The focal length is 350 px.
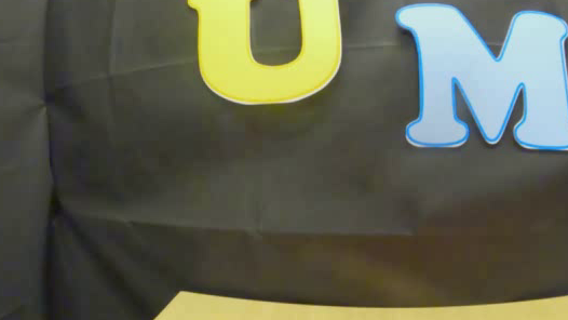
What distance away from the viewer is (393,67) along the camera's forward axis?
675mm

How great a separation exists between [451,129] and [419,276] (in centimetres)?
35.1

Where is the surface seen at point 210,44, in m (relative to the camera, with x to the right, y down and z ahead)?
(-0.164, -0.301, 0.738)

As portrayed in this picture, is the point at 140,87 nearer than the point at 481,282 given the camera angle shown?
No

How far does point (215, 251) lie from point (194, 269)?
82mm

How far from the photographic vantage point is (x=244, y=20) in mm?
727

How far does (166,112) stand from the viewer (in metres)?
0.764

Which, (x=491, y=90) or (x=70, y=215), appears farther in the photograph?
(x=70, y=215)

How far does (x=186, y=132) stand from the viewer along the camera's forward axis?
75.6cm

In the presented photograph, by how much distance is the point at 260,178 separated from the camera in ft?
2.380

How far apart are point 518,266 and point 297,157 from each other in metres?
0.575

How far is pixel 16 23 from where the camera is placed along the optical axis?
0.714m

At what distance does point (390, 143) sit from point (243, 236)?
1.258 ft

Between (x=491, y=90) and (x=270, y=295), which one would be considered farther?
(x=270, y=295)

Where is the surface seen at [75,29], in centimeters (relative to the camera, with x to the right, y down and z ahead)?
(-59.3, -44.8, 80.7)

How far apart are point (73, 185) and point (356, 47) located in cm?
81.0

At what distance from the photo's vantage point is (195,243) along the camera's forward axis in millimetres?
755

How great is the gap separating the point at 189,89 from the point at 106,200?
15.17 inches

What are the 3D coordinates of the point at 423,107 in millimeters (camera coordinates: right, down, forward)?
(277, -122, 640)

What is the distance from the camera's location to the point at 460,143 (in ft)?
2.061

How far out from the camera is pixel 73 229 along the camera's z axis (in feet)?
2.666
